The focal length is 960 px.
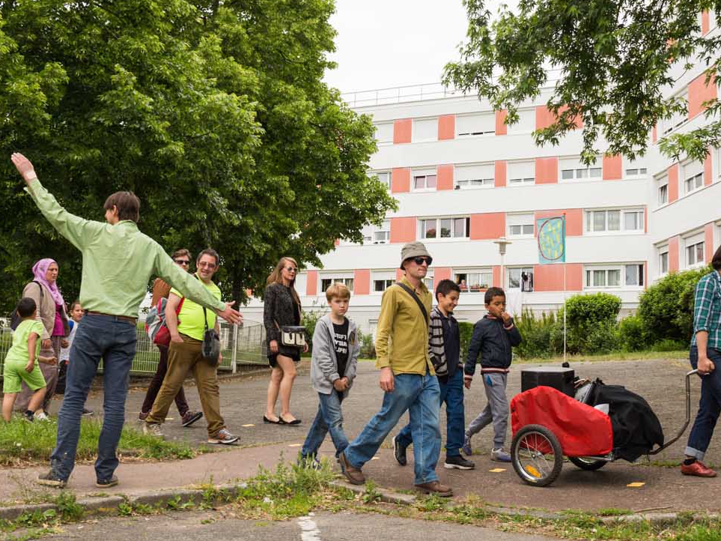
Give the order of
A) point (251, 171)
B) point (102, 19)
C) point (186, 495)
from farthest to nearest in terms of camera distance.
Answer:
point (251, 171) > point (102, 19) > point (186, 495)

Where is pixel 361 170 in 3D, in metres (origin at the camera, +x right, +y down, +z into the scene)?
(0.05, -3.02, 28.85)

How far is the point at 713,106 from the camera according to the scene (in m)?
11.1

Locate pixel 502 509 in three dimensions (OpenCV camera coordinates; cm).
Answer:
(101, 169, 684)

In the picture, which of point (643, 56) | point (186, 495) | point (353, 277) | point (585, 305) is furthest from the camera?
point (353, 277)

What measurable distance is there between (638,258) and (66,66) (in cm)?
3301

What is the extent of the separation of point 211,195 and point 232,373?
4748 millimetres

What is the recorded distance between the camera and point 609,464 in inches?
344

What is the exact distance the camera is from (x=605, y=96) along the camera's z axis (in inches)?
598

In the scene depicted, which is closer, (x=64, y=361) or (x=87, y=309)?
(x=87, y=309)

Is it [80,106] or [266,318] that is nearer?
[266,318]

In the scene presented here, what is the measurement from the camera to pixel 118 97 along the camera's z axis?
17503mm

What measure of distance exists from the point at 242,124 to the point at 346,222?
8.19 metres

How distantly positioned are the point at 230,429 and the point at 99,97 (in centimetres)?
874

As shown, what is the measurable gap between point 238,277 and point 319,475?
19153 millimetres

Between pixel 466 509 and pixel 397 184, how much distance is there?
45.6 m

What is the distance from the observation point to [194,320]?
1021 centimetres

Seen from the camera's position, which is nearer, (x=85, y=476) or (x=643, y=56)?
(x=85, y=476)

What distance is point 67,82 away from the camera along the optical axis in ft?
55.9

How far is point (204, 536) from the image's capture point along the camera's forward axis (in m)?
5.94

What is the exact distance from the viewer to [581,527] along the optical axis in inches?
250

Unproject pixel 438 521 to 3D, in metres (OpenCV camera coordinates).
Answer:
(0.53, 1.71, 6.58)

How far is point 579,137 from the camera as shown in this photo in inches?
1827
